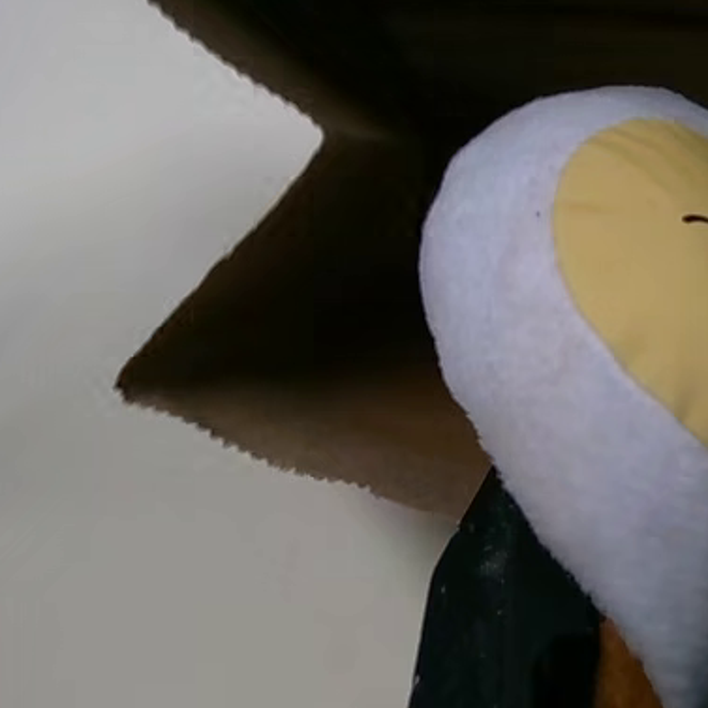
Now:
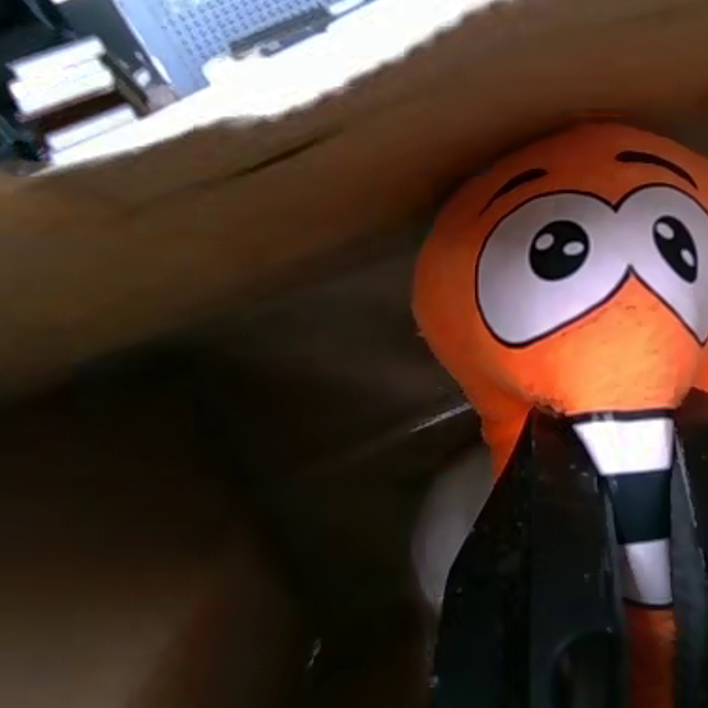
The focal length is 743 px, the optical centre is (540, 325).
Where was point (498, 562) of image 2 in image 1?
on the gripper
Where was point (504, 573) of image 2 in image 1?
on the gripper
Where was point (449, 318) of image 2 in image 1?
moved
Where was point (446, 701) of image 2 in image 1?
on the gripper
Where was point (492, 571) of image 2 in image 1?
on the gripper
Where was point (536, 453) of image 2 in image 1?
on the gripper
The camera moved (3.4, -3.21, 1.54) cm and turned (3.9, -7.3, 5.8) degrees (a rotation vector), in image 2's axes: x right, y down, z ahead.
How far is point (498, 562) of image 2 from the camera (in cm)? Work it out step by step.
In image 1: it moves with the camera, so can't triangulate
Estimated depth ~ 7.1 cm
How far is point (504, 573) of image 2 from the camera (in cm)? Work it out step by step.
In image 1: it moves with the camera, so can't triangulate
Estimated depth ~ 7.0 cm
